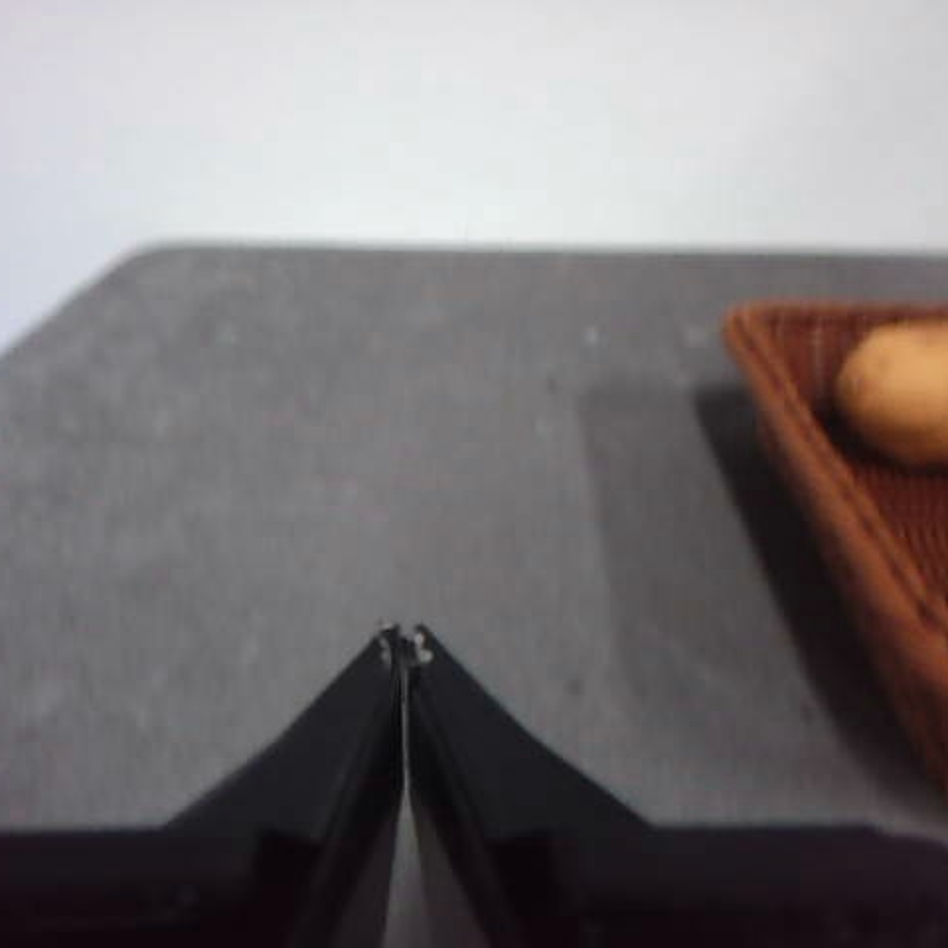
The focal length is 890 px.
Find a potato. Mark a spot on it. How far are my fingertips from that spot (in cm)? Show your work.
Where the fingertips would meet: at (411, 690), depth ≈ 12.3 cm
Potato: at (927, 390), depth ≈ 36.2 cm
Ahead = object depth - fingertip depth = 36.2 - 12.3 = 23.9 cm
Right of the fingertips ≈ 20.9 cm
Down from the fingertips ≈ -6.4 cm
Distance = sqrt(ahead^2 + right^2 + down^2) = sqrt(23.9^2 + 20.9^2 + (-6.4)^2) = 32.4 cm
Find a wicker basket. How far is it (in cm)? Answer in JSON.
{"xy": [939, 627], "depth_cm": 23.3}
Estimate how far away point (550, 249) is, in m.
0.734
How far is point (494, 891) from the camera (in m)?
0.071
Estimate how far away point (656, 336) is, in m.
0.566
